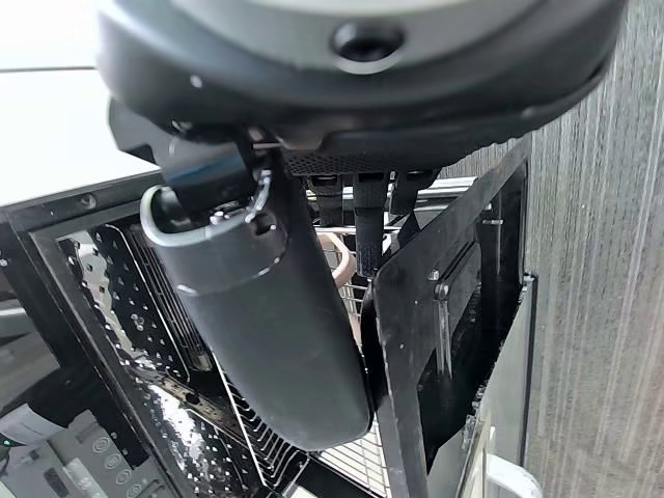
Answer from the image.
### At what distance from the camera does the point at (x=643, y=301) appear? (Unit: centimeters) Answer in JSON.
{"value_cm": 52.1}

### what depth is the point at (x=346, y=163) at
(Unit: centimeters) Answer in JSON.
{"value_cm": 7.9}

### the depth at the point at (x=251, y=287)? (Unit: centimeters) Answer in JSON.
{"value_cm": 6.1}

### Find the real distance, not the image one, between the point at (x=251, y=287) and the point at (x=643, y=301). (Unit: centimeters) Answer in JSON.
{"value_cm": 71.3}

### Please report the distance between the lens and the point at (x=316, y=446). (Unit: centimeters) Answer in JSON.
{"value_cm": 8.5}

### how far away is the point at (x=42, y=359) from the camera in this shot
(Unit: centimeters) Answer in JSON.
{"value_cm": 24.0}

